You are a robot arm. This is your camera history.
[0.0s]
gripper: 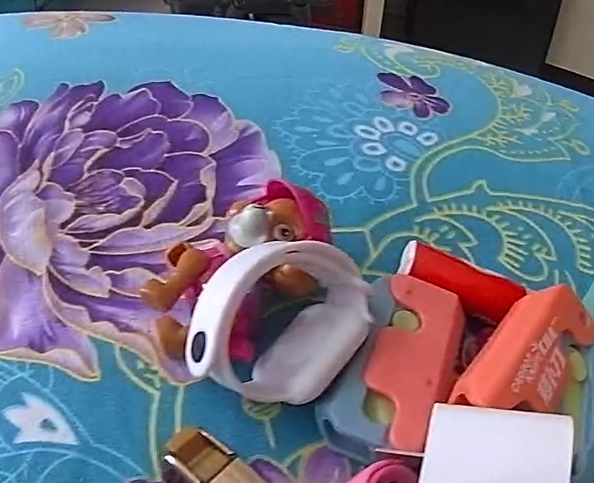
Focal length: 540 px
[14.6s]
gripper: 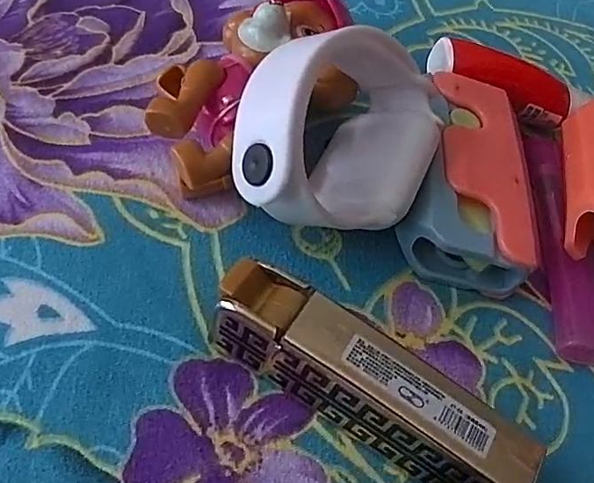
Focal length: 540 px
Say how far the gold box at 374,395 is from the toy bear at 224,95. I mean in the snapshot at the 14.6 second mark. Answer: About 86 mm
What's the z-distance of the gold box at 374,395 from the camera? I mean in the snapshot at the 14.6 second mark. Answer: About 103 mm
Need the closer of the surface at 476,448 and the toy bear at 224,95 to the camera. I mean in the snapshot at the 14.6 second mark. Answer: The surface at 476,448
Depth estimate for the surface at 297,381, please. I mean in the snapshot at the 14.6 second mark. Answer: About 113 mm
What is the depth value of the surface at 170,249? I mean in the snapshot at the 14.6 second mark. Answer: About 136 mm
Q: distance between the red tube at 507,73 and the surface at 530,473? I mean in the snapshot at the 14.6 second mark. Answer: About 131 mm
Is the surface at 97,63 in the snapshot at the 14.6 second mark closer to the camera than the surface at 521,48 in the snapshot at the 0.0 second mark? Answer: Yes
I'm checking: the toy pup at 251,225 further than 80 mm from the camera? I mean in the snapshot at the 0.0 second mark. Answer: Yes
